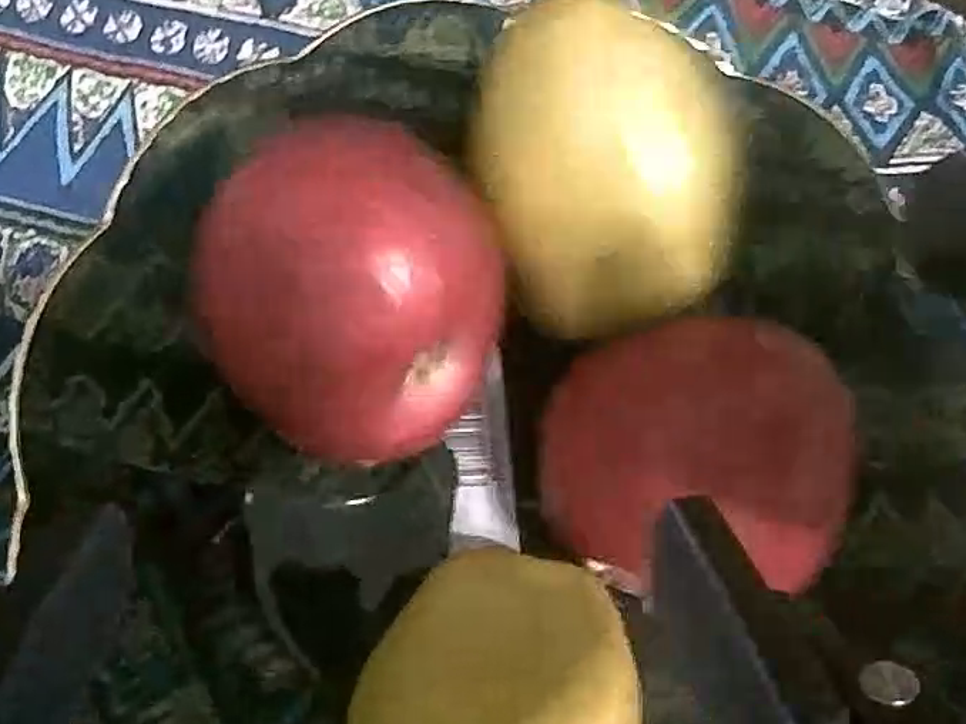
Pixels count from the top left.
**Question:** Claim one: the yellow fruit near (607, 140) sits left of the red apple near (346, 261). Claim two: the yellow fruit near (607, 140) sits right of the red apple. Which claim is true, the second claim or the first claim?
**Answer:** The second claim

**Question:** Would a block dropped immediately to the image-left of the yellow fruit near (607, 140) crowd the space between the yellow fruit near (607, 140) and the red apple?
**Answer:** Yes

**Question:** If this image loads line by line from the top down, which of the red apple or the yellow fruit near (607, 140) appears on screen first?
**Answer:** The yellow fruit

